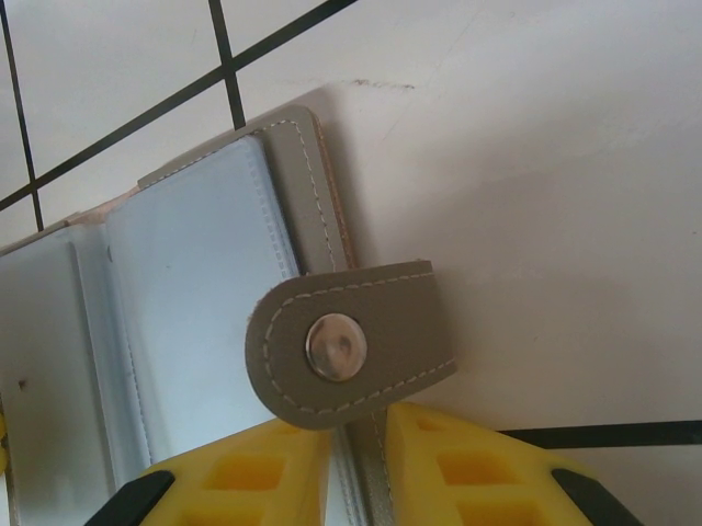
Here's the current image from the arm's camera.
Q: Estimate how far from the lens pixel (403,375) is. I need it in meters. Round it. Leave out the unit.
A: 0.07
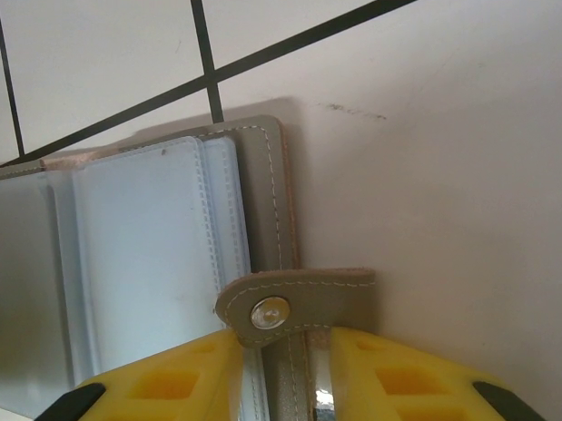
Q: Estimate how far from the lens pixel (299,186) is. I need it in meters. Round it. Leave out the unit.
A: 0.10
